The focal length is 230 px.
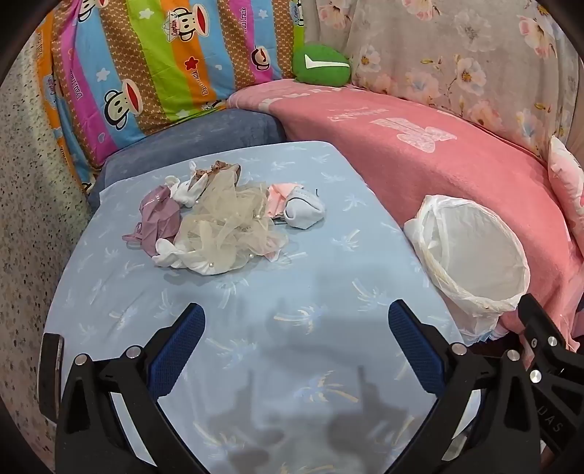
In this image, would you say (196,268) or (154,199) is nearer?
(196,268)

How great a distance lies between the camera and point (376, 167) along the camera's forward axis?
0.529 metres

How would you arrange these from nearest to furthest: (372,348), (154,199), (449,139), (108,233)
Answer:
(372,348) → (154,199) → (108,233) → (449,139)

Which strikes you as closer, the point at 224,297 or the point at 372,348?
the point at 372,348

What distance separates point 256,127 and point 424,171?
622 mm

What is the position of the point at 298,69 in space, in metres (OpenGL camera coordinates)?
(0.009, 0.993, -1.049)

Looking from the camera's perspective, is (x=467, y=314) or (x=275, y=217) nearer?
(x=467, y=314)

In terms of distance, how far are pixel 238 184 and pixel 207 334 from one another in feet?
0.976

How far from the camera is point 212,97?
0.899m

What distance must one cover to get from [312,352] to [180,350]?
0.518 ft

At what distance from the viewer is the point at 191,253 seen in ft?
0.762

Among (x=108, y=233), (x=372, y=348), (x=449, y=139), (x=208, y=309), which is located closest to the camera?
(x=372, y=348)

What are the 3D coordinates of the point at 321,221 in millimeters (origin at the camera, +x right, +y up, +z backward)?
(37, 25, -339)

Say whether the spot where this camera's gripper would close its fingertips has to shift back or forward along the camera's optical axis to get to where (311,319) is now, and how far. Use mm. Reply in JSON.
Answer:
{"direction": "forward", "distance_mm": 101}

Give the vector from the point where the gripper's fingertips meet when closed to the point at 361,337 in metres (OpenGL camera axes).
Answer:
(0.068, -0.069, -0.083)

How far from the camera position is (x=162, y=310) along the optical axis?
0.781ft

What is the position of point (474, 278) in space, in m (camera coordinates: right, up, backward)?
(0.397, -0.088, -0.383)

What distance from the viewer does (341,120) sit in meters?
0.578

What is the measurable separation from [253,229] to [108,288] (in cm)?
26.0

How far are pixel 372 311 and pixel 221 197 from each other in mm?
227

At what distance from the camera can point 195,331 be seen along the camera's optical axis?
0.313 ft

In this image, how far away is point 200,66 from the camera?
730 millimetres

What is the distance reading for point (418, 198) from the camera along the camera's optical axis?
471 mm

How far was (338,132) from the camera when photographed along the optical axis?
1.882 feet

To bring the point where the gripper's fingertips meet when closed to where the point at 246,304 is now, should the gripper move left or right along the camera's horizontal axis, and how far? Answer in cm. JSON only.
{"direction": "left", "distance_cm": 5.8}

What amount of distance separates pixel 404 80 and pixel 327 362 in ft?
4.069

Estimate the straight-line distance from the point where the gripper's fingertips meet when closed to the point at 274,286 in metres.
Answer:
0.137
